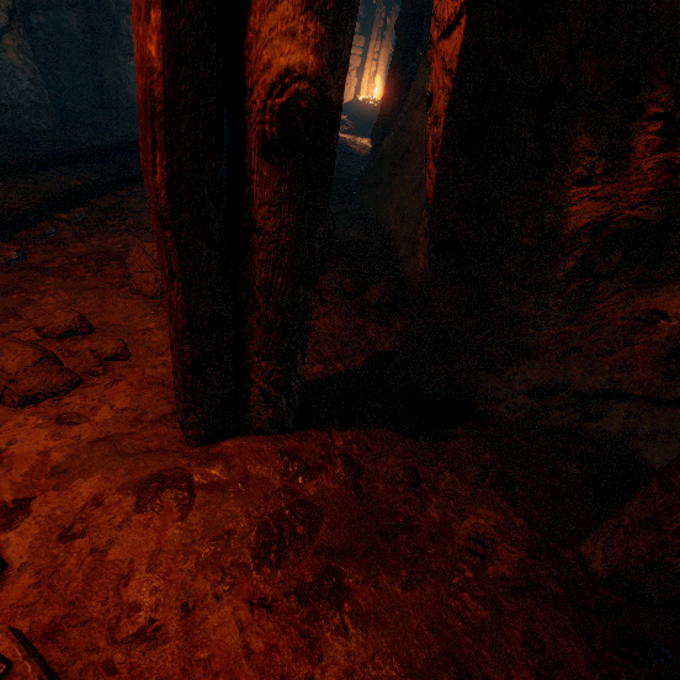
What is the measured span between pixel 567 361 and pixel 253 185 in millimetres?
1897

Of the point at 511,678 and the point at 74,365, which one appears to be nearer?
the point at 511,678

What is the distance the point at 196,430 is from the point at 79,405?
2.23ft

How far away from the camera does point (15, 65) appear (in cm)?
484

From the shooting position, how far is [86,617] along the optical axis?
1.22 metres

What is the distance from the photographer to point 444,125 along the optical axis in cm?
178

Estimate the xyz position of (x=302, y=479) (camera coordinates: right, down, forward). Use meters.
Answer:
(-0.16, 0.61, 1.69)

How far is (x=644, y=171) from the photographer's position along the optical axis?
4.56 ft

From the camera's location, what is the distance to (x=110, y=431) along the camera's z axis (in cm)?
178

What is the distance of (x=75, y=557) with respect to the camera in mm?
1357

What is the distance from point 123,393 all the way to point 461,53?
84.2 inches

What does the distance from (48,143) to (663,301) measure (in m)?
6.06

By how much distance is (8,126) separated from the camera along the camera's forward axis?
4.85 metres

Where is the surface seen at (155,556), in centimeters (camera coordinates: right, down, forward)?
(-64, 75, 136)

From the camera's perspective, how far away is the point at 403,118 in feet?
14.2

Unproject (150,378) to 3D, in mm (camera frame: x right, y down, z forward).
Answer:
(-990, 210, 2106)

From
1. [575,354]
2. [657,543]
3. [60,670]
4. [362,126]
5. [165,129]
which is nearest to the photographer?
[165,129]

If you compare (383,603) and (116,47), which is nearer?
(383,603)

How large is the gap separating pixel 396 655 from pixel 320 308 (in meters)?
2.16

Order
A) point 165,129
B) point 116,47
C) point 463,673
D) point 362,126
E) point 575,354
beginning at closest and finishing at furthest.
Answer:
1. point 165,129
2. point 463,673
3. point 575,354
4. point 116,47
5. point 362,126

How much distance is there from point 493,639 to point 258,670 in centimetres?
80

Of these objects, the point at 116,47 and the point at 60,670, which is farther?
the point at 116,47

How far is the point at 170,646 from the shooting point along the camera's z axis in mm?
1184
